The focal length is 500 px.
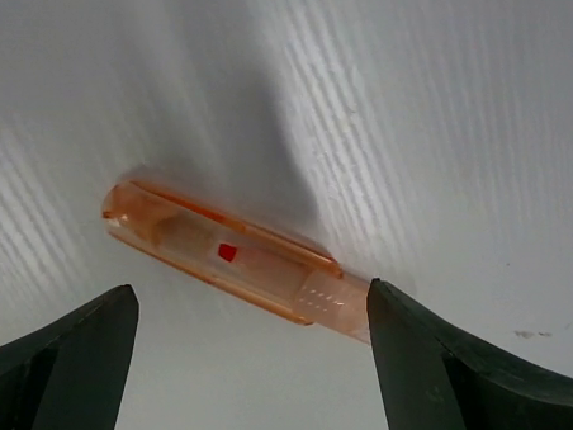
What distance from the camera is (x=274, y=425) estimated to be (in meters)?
0.216

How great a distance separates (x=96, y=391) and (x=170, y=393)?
9.4 cm

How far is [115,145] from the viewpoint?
160mm

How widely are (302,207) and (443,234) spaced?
5.7 cm

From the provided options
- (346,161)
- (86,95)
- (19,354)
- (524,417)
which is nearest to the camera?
(524,417)

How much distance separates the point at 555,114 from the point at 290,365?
139mm

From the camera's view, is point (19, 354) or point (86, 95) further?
point (86, 95)

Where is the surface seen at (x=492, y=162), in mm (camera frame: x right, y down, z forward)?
(76, -19, 187)

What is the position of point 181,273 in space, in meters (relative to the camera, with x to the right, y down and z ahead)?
(-0.038, 0.021, 0.181)

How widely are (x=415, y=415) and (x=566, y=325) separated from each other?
0.156 m

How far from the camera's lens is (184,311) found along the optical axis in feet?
0.614

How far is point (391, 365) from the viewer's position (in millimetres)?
120

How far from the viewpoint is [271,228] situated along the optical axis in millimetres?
181

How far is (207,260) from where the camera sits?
17.3 cm

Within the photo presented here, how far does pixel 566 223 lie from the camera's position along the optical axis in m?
0.203

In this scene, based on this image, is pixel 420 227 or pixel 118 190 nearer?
pixel 118 190

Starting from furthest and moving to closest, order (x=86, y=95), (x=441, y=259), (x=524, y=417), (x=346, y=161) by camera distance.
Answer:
(x=441, y=259)
(x=346, y=161)
(x=86, y=95)
(x=524, y=417)

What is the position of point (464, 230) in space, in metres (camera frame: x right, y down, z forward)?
(0.069, 0.006, 0.196)

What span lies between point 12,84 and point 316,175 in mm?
101

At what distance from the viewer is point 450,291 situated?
0.205 m

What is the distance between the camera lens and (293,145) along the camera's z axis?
6.73 inches

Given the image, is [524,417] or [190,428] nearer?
[524,417]

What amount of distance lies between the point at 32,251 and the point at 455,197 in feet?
0.503
